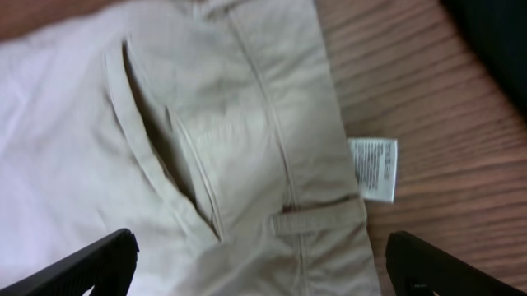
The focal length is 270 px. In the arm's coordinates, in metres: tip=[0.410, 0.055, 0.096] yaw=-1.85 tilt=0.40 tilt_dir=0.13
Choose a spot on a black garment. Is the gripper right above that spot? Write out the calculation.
Black garment: at (491, 20)
Going straight down, the gripper lands at: (284, 185)
Error right in the picture ≈ 0.124 m
Error up in the picture ≈ 0.106 m
Picture right, in the arm's axes = (cos(yaw), sin(yaw)) = (cos(-1.85), sin(-1.85)) = (-0.276, -0.961)
Picture up, in the arm's axes = (-sin(yaw), cos(yaw)) = (0.961, -0.276)
Move = error right · picture right + error up · picture up = 0.124 · (-0.276, -0.961) + 0.106 · (0.961, -0.276) = (0.068, -0.148) m
Goal = tip + move = (0.410, 0.055) + (0.068, -0.148) = (0.478, -0.093) m
Length of the move = √(0.068² + (-0.148)²) = 0.163 m
Lined up (within 0.02 m)? 0.163 ≥ 0.02, so no
